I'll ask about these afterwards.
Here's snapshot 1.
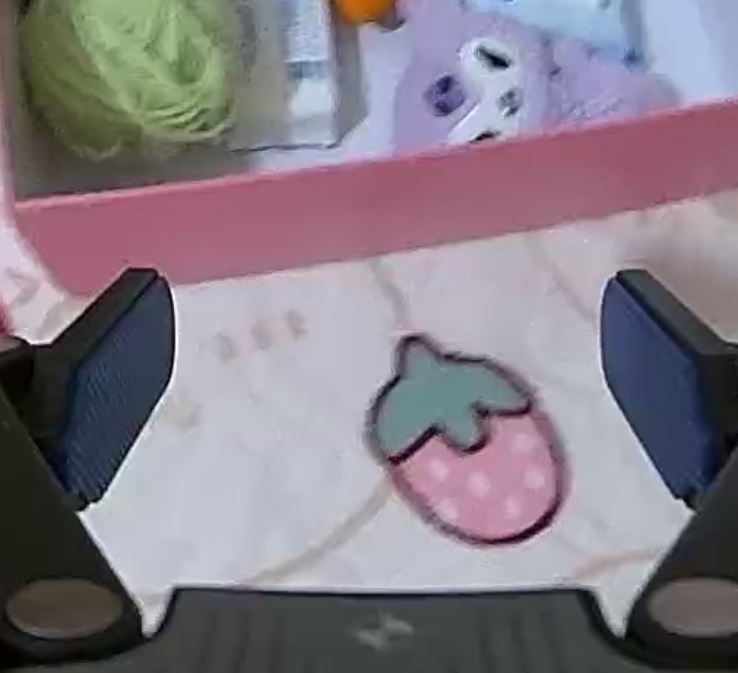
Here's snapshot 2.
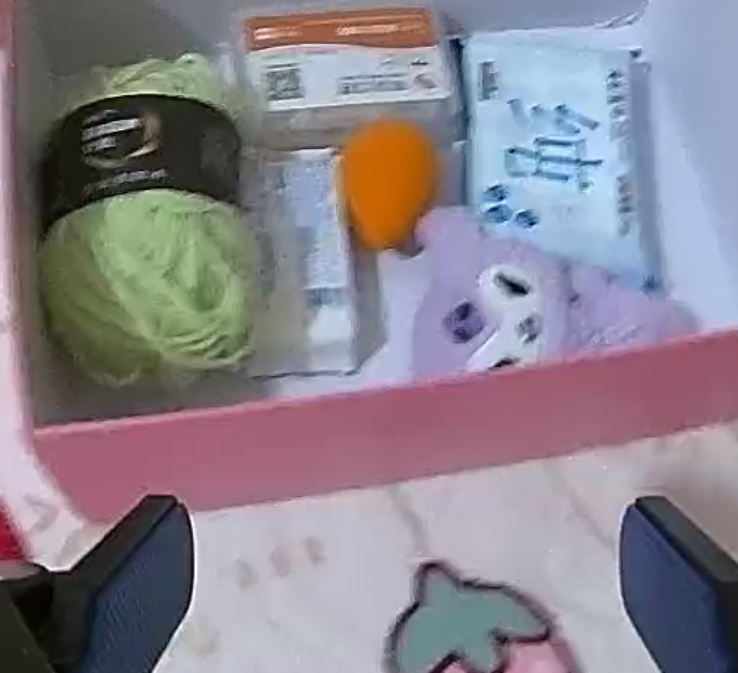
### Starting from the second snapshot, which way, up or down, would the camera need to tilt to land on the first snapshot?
down

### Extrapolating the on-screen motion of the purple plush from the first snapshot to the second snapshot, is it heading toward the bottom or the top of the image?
the bottom

